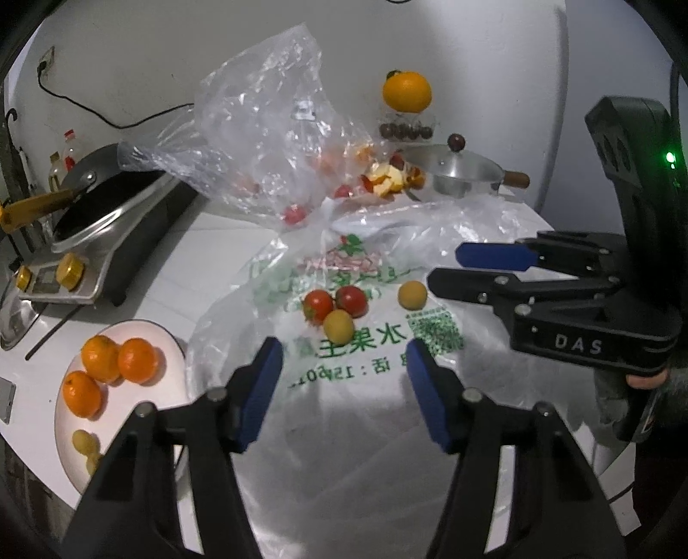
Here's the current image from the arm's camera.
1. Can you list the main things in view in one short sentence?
There are clear plastic bags, small red and yellowish round fruits, orange fruits, a plate, a pan on a cooker, a lidded pot and black grippers.
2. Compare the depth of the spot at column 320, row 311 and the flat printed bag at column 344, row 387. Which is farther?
spot at column 320, row 311
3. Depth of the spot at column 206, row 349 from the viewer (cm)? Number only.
15.1
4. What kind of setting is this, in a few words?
A kitchen counter
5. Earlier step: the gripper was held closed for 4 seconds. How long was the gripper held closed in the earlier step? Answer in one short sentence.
The gripper was held closed for 4 seconds.
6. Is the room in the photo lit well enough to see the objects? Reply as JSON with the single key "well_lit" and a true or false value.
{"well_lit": true}
